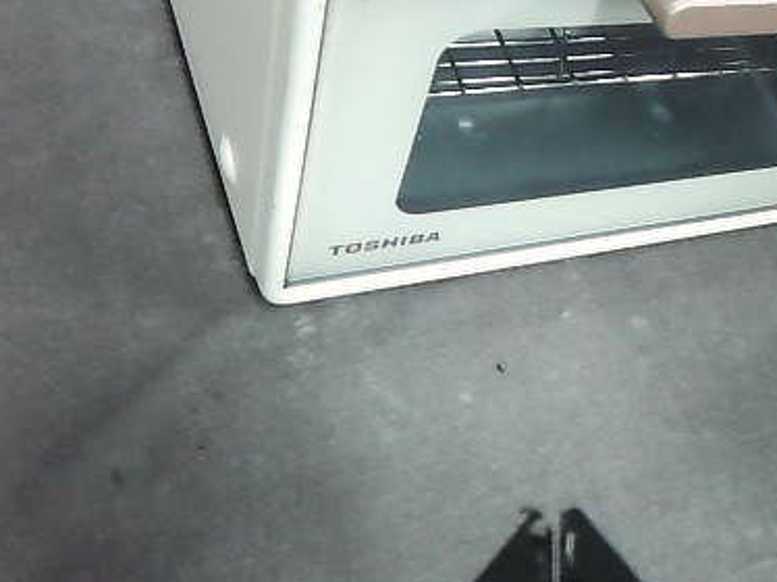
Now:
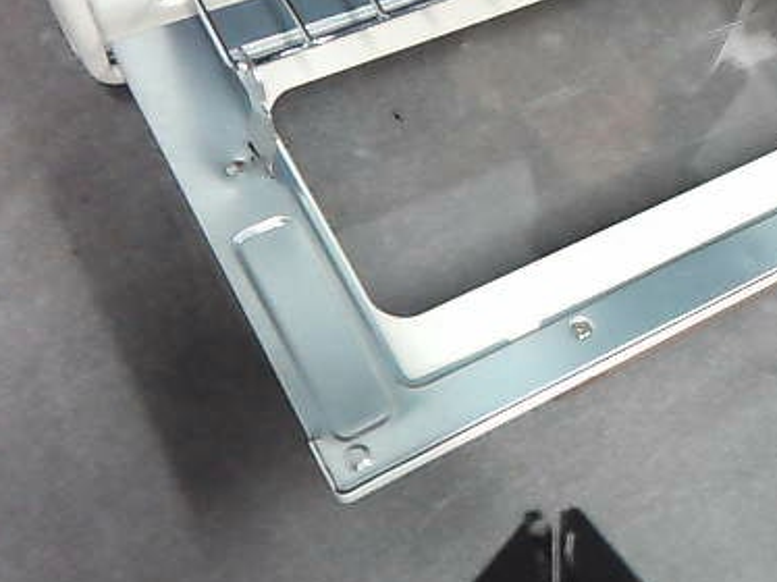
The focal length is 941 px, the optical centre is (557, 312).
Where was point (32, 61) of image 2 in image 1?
[192, 261]
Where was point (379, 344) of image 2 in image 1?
out of view
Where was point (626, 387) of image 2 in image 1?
out of view
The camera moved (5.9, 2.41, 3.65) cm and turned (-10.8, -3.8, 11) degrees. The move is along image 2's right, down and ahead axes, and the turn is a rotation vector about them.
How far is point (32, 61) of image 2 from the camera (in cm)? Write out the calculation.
In image 1: (192, 261)
Lens distortion: small
With the camera's turn undone = (192, 261) rotated by (10.8, 3.8, -11) degrees = (235, 149)
Shift in x = 235 - 32 = 203 px
Pixels from centre = 235 - 557 = -322 px
Depth = (focal length * move right - pixels from centre * move ahead) / shift = (941 * 5.9 - (-322) * 3.65) / 203 = (5551.9 - (-1175.3)) / 203 = 6727.2 / 203 = 33.1 cm
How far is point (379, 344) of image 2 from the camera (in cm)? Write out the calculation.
In image 1: out of view, so can't triangulate
Estimated depth ~ 27.0 cm
